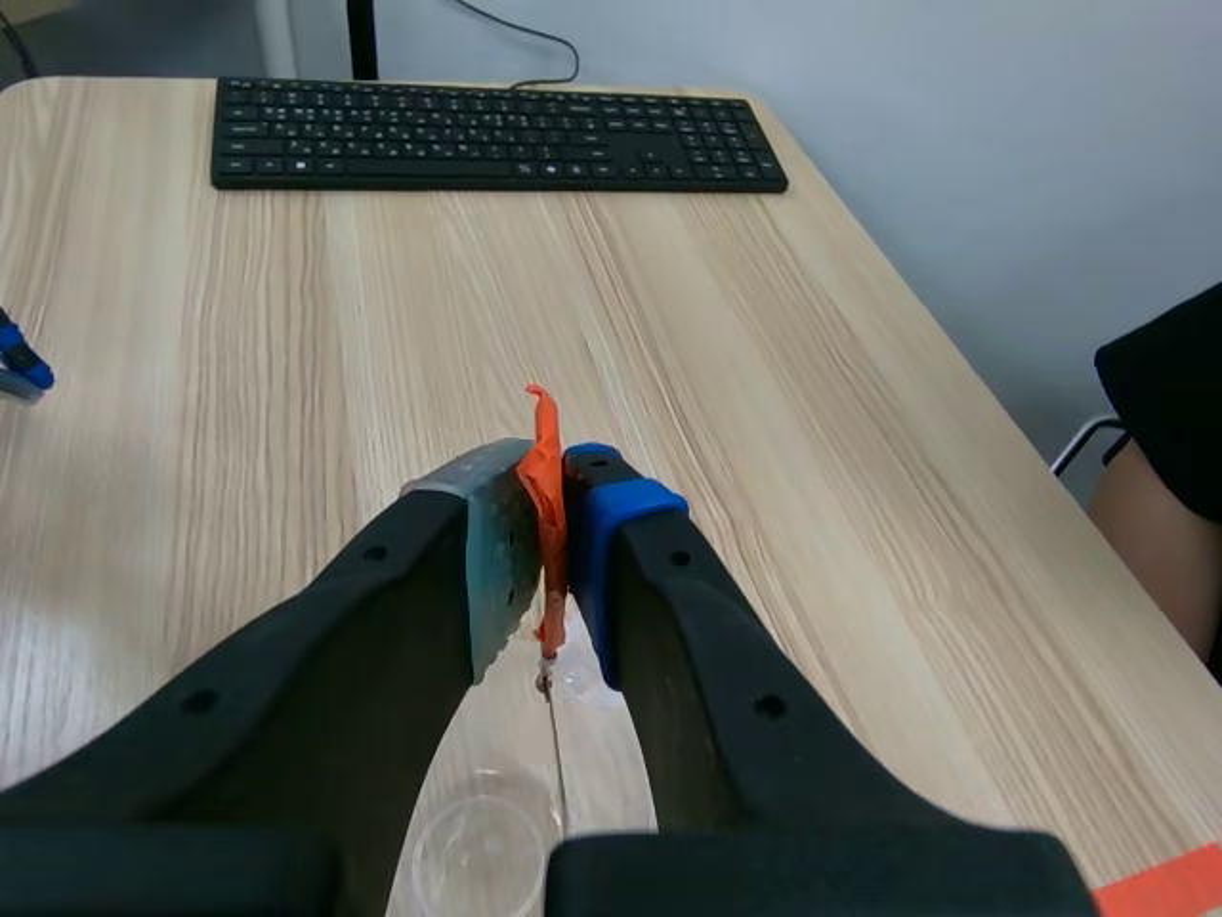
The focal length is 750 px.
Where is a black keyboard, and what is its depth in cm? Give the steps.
Location: (287, 132)
Endpoints: (215, 133), (768, 143)
Size in the image = √((768 - 215)² + (143 - 133)²) = 553 px
Real size ≈ 41.2 cm
Distance = focal length × real size / size in the image = 750 × 41.2 / 553 = 55.9 cm
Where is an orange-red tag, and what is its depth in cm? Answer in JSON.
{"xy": [1180, 887], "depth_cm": 30.9}
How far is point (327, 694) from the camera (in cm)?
7.1
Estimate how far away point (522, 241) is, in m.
0.502
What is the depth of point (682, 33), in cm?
68.3
